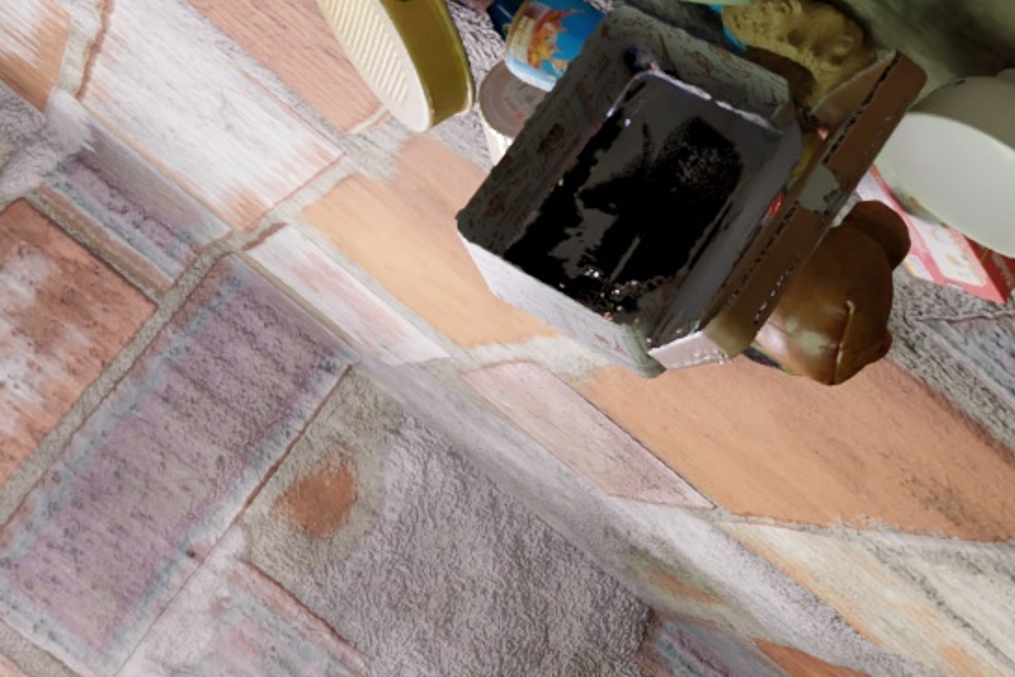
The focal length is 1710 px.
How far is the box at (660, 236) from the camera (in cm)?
120.3
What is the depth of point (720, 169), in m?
0.854
